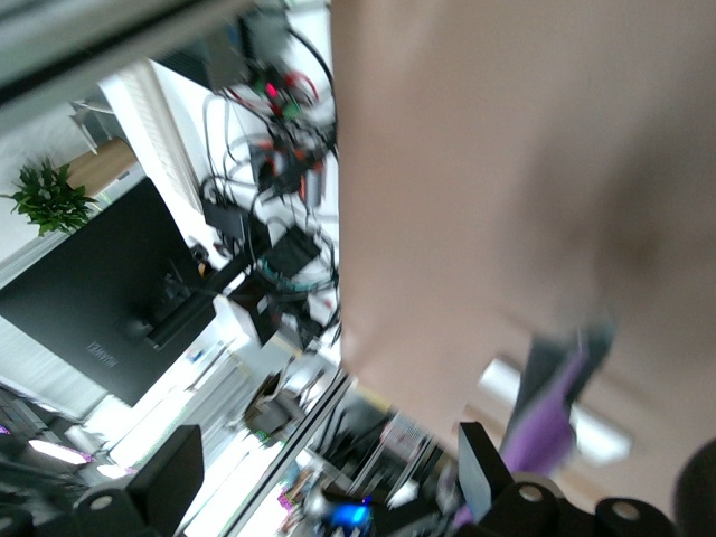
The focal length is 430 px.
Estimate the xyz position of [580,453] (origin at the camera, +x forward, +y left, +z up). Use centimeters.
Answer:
(79.4, -40.6, -34.0)

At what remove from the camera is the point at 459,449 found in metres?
0.15

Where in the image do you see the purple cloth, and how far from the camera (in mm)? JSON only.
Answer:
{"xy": [547, 418], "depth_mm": 343}

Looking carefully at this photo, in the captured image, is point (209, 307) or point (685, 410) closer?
point (685, 410)

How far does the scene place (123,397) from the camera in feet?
3.24

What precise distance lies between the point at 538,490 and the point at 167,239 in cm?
93.0

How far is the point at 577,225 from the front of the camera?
0.46 metres

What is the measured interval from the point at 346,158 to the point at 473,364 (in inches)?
17.71

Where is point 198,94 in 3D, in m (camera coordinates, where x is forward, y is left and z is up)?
(0.772, 0.291, 0.315)

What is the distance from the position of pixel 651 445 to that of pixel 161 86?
1.05m

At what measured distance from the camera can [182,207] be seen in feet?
3.91

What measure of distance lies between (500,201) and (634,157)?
0.15m

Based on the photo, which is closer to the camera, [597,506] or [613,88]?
[597,506]

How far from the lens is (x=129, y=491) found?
0.374 ft

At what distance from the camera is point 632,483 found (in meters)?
0.76

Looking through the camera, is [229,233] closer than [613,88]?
No

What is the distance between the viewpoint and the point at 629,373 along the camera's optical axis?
569mm

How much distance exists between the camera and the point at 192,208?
45.17 inches
